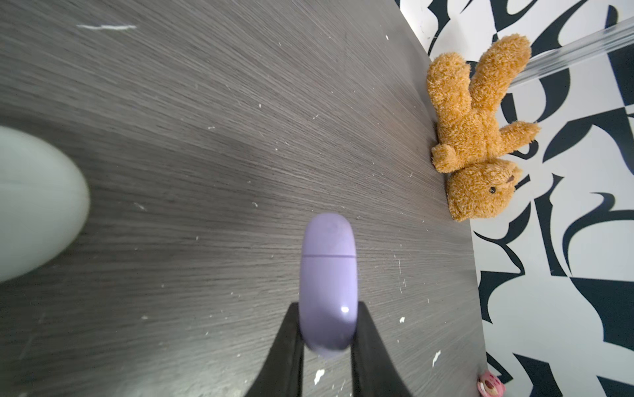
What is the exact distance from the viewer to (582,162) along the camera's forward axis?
494mm

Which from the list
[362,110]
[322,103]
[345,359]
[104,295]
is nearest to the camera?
[345,359]

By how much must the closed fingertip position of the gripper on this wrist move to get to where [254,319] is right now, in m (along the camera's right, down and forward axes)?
(-0.045, 0.026, 0.047)

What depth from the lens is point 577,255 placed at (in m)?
0.471

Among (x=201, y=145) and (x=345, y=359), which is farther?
(x=201, y=145)

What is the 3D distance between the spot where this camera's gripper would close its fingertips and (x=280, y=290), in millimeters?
72

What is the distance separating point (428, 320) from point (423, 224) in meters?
0.128

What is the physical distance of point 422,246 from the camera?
333 millimetres

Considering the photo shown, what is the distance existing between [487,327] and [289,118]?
676mm

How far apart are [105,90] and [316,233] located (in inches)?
4.83

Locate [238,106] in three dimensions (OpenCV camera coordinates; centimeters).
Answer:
(-6.1, -5.5, 15.6)

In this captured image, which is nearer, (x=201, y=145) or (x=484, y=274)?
(x=201, y=145)

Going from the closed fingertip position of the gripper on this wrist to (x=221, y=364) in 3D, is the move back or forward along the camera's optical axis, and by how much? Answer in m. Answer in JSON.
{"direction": "forward", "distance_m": 0.030}

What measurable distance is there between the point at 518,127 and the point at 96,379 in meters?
0.611

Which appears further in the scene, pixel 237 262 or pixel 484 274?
pixel 484 274

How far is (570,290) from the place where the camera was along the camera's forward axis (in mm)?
467

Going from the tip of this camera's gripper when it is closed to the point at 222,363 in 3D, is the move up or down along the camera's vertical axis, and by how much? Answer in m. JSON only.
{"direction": "down", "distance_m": 0.041}

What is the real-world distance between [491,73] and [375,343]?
50.7 cm

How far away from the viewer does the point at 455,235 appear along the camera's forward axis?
454mm

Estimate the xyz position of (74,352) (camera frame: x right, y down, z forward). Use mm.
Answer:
(-101, 61, 89)

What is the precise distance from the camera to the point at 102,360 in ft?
0.308

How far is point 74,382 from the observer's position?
0.288 ft

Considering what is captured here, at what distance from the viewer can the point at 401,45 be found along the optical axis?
1.304ft

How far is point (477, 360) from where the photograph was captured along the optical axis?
0.440 meters

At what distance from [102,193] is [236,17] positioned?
142 millimetres

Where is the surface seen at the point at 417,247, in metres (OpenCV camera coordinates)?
(0.135, 0.078, 0.324)

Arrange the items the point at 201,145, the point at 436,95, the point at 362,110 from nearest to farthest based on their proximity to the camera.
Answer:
1. the point at 201,145
2. the point at 362,110
3. the point at 436,95
